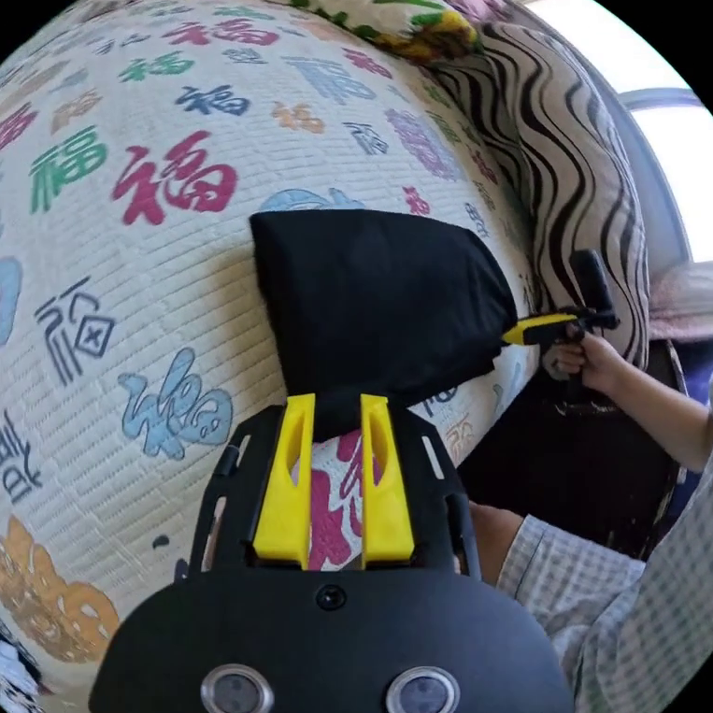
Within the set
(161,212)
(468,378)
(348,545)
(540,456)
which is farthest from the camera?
(540,456)

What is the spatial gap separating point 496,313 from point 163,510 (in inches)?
17.56

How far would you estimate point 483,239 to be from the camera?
0.460 metres

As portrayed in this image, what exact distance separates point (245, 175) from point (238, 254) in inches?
3.80

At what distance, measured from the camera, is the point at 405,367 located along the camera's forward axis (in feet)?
0.849

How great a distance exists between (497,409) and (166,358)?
476 millimetres

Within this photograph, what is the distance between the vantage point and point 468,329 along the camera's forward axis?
0.306 m

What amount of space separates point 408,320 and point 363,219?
0.106 meters

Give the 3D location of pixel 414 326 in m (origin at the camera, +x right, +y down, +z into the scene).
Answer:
(0.057, -0.030, 0.257)

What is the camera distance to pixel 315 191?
0.266 m

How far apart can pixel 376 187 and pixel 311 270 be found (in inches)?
8.28

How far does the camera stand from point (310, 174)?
10.45 inches

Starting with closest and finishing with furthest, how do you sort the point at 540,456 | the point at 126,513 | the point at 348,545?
the point at 126,513 < the point at 348,545 < the point at 540,456

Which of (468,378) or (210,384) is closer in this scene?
(210,384)

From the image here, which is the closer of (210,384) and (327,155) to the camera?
(210,384)

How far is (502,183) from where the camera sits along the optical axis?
2.103ft

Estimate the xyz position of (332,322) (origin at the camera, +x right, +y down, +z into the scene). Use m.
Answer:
(-0.019, -0.027, 0.208)

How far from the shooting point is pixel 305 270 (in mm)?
195

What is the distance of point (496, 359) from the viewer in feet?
1.357

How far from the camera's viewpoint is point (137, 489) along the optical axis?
0.151 metres

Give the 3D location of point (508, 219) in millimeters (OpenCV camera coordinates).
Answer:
(400, -370, 584)

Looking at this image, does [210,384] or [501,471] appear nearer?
[210,384]

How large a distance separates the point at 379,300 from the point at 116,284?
230mm
